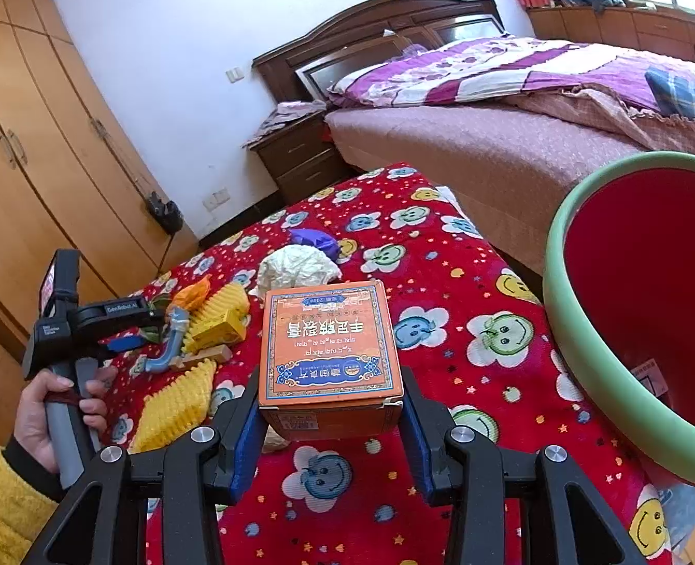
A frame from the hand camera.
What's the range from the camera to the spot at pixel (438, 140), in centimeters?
80 cm
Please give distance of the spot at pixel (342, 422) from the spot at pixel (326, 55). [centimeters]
217 cm
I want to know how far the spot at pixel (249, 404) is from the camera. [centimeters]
9 cm
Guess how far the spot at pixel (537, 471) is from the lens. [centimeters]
6 cm
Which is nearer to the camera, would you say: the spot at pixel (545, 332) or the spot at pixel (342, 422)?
the spot at pixel (342, 422)
